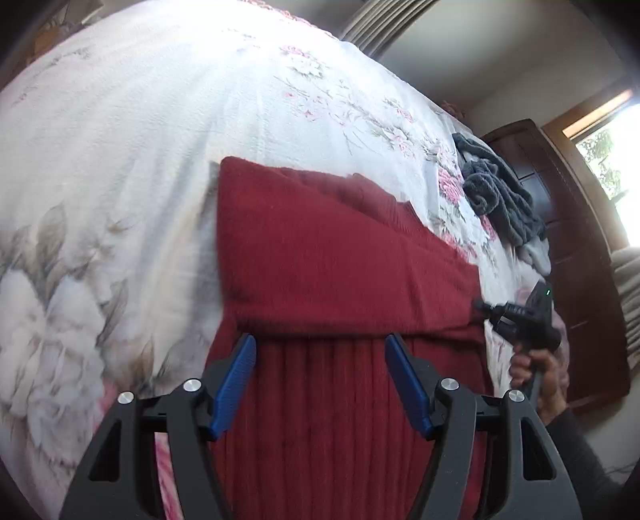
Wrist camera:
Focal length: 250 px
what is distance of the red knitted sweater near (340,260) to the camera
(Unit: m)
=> The depth is 0.250 metres.
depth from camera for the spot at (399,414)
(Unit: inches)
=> About 8.6 inches from the camera.
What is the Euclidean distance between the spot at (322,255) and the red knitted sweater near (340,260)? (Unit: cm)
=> Just about 2.2 centimetres.
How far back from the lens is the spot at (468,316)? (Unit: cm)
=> It's roughly 36.2 centimetres from the lens.
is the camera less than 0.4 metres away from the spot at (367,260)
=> yes
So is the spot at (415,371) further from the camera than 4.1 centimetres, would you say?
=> yes
